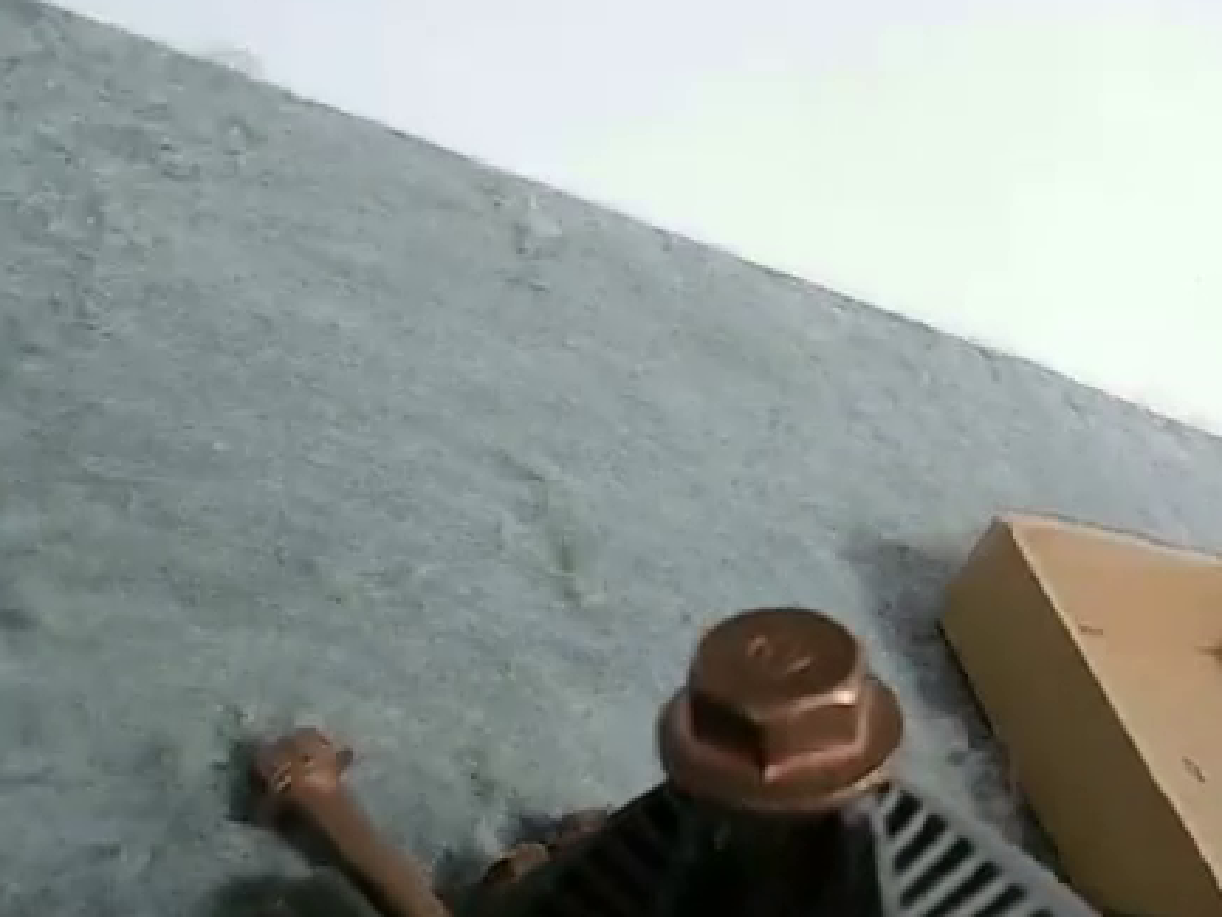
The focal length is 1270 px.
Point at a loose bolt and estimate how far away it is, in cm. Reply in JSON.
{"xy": [340, 819], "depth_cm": 23.6}
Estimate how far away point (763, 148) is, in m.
0.456
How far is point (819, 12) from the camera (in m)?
0.426
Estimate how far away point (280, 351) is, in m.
0.316
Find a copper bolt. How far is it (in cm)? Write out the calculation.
Location: (783, 706)
Edges: (690, 670), (884, 767)
Span in the image = √((884 - 690)² + (767 - 670)²) = 217 px
Actual span ≈ 2.0 cm
Depth = focal length · actual span / span in the image = 1270 · 2.0 / 217 = 11.7 cm
